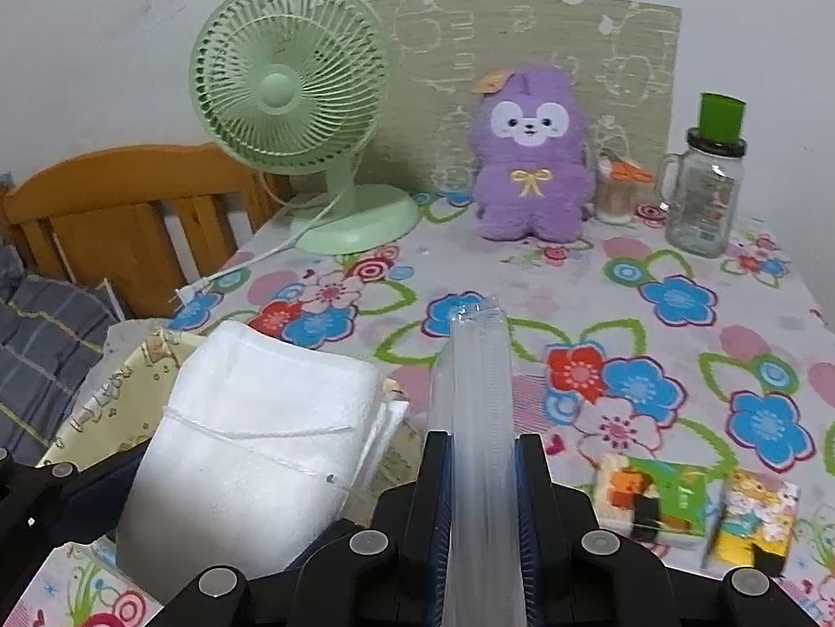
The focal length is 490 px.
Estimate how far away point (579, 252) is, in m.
0.545
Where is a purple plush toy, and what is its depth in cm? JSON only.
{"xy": [534, 157], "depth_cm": 52.6}
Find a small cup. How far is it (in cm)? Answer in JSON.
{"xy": [617, 192], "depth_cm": 57.2}
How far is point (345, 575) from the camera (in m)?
0.069
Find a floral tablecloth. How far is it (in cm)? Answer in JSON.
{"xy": [644, 339], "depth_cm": 42.3}
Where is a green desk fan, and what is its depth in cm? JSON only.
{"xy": [296, 101], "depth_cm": 40.7}
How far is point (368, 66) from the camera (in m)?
0.408
